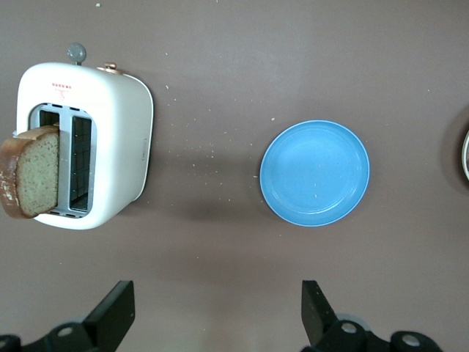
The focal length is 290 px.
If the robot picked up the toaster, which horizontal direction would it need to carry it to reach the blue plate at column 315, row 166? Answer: Right.
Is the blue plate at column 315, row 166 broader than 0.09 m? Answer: Yes.
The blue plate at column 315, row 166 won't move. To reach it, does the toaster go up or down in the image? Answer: Down.
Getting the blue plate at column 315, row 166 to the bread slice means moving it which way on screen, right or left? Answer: Left.
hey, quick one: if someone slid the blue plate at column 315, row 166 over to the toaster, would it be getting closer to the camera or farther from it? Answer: Closer.
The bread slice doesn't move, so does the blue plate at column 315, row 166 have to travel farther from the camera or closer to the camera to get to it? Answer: Closer.
